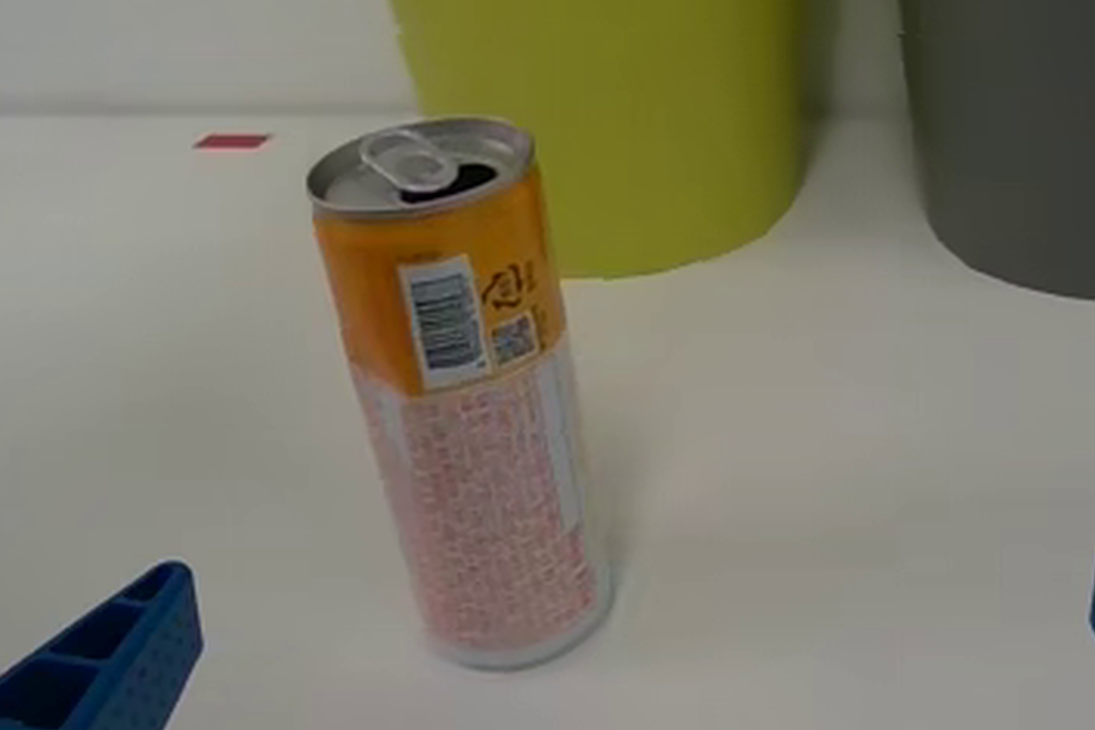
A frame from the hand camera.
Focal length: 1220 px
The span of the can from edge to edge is 5 centimeters.
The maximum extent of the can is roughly 14 centimeters.
